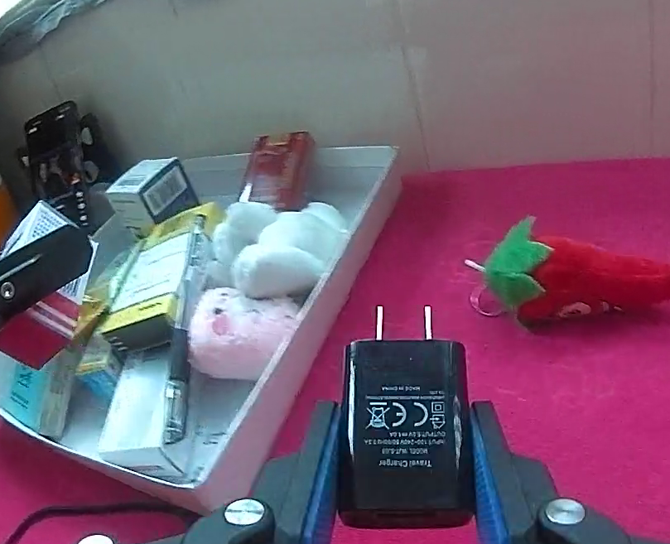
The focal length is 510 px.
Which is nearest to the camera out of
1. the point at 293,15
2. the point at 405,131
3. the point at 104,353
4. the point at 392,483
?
the point at 392,483

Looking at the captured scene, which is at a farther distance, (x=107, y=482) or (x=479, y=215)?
(x=479, y=215)

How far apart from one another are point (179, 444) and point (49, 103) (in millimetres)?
465

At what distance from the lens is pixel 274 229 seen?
0.314m

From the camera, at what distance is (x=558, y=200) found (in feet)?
1.159

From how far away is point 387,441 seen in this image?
0.102 m

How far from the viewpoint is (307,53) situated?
403mm

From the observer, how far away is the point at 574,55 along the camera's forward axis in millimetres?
337

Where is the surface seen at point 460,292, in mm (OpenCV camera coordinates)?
(77, 13, 307)

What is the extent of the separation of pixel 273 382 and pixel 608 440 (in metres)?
0.162

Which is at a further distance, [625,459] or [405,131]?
[405,131]

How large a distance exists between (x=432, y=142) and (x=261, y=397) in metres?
0.278

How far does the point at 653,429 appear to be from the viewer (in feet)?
0.637

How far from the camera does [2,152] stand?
58.1 centimetres

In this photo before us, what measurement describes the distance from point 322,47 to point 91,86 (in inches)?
10.56

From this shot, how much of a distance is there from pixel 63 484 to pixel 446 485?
28.0 centimetres

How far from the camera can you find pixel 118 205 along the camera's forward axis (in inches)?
15.23

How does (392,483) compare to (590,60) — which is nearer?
(392,483)

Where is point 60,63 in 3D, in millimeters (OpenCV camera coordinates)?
(-310, -227, 472)

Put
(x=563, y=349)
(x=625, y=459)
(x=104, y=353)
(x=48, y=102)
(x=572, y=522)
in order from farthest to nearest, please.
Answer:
(x=48, y=102), (x=104, y=353), (x=563, y=349), (x=625, y=459), (x=572, y=522)

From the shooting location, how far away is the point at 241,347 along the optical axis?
265 millimetres

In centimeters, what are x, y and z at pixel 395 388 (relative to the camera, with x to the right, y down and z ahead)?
(1.3, 2.6, 10.9)

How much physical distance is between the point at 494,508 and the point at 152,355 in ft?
0.844
